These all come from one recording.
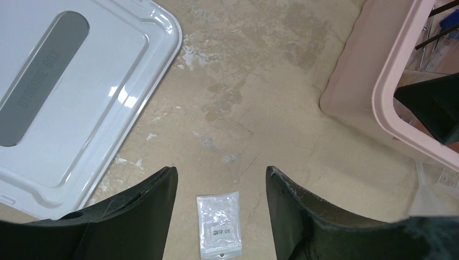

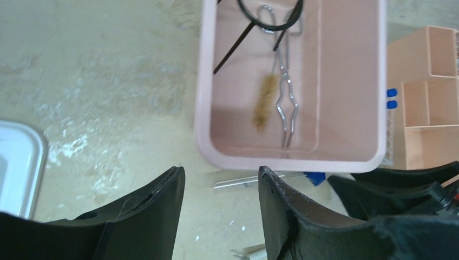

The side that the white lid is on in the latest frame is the left.
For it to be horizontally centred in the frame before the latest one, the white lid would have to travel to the right.
